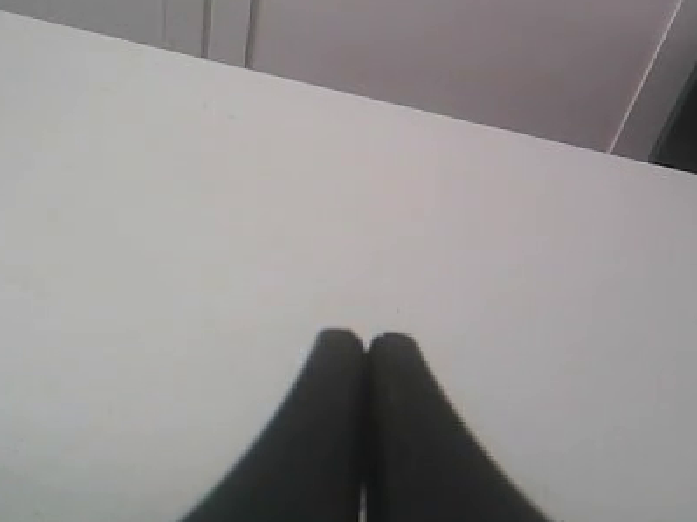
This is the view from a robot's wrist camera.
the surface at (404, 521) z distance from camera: 7.6cm.
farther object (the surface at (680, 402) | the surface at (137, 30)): The surface at (137, 30).
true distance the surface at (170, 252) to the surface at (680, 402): 33.7cm.
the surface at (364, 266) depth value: 58.7cm.
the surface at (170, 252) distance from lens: 57.1cm.
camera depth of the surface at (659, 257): 63.8cm.
